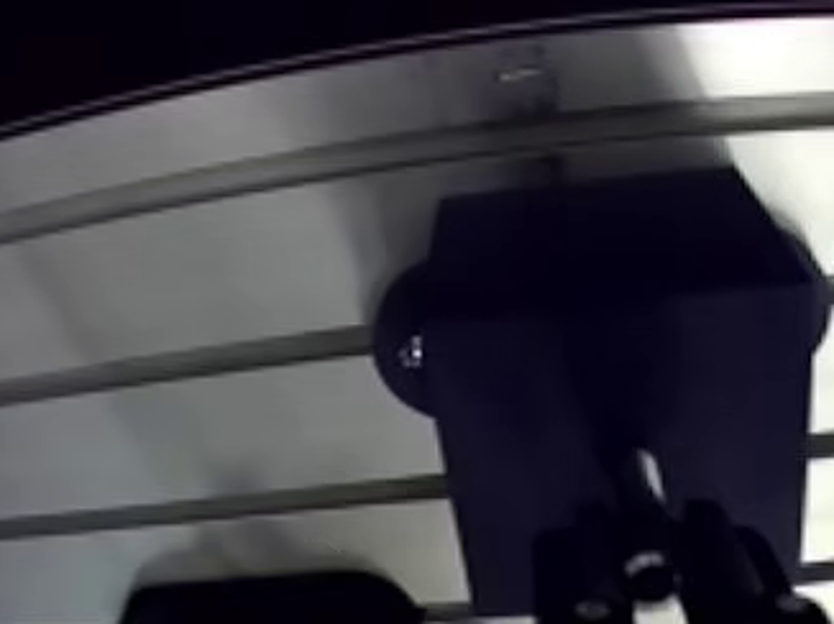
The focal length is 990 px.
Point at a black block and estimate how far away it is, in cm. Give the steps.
Location: (546, 313)
Endpoints: (425, 416), (816, 350)
Apparent size = sqrt((816 - 425)^2 + (416 - 350)^2) = 397 px
Actual size: about 7.6 cm
Depth = focal length * actual size / apparent size = 990 * 7.6 / 397 = 19.0 cm
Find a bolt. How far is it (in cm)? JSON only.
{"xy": [640, 497], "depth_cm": 18.4}
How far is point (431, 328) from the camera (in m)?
0.180
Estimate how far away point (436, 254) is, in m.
0.205
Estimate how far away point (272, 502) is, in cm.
29.4
